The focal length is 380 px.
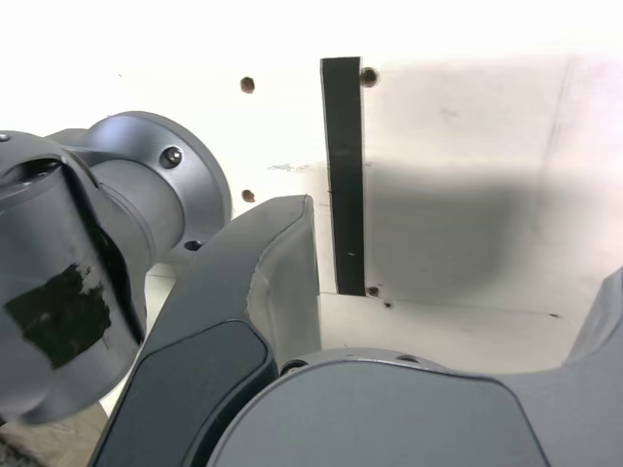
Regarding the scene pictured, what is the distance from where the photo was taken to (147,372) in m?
0.067

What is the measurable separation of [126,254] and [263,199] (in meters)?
0.087

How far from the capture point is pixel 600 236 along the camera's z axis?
0.201 m

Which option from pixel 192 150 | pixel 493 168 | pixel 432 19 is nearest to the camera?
pixel 432 19

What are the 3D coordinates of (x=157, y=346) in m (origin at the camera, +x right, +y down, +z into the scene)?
(-0.029, 0.021, 0.072)

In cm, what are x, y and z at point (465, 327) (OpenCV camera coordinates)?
(10.5, 6.3, 25.3)

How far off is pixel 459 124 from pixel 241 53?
0.383 ft

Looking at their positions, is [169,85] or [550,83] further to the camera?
[169,85]

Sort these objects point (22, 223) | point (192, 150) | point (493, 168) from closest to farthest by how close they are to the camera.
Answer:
1. point (22, 223)
2. point (493, 168)
3. point (192, 150)

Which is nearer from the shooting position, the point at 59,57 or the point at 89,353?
the point at 89,353

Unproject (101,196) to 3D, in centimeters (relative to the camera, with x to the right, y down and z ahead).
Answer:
(-9.6, -1.8, 17.5)

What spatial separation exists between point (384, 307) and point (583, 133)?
15.0 centimetres

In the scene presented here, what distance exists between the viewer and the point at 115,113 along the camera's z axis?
232mm

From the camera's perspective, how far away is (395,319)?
0.867ft

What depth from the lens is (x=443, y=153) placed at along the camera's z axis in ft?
0.650

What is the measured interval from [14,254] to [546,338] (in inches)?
11.35

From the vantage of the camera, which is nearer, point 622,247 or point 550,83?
point 550,83

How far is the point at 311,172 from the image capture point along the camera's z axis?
221 mm

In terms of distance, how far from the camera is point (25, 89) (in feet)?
0.781

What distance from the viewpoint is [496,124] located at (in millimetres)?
185

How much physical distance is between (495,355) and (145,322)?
8.98 inches

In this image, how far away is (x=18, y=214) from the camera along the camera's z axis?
13.7cm

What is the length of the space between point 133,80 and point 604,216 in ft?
0.878
